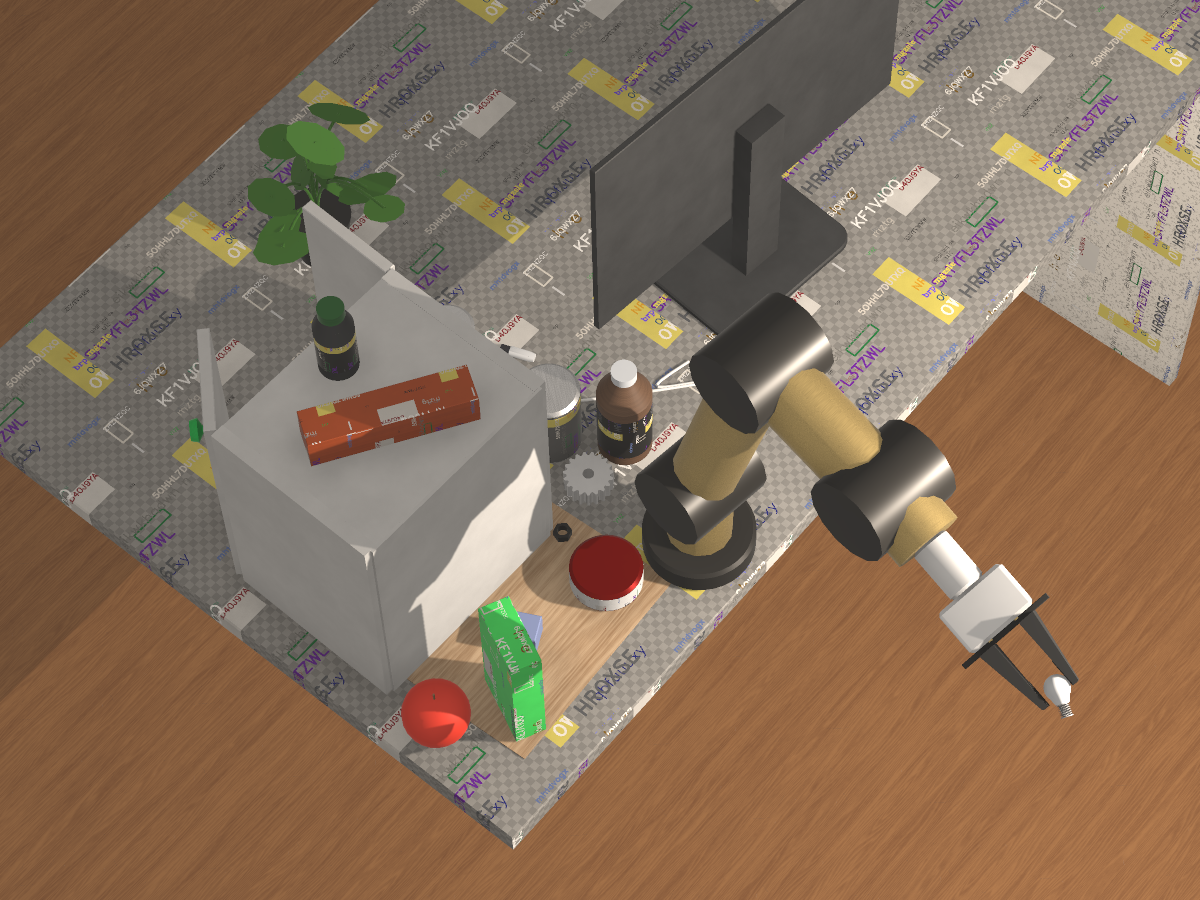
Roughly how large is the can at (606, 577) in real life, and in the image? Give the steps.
True span ≈ 8.9 cm
Edges: (606, 535), (606, 610)
Apparent span = 610 - 535 = 75 px
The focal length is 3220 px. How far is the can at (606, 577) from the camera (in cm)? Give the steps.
Distance = focal length × true span / apparent span = 3220 × 8.9 / 75 = 382.1 cm
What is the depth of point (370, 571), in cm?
338.6
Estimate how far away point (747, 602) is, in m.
4.650
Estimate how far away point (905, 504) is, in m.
3.230
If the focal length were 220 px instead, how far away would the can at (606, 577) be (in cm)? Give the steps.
Distance = focal length × true span / apparent span = 220 × 8.9 / 75 = 26.1 cm
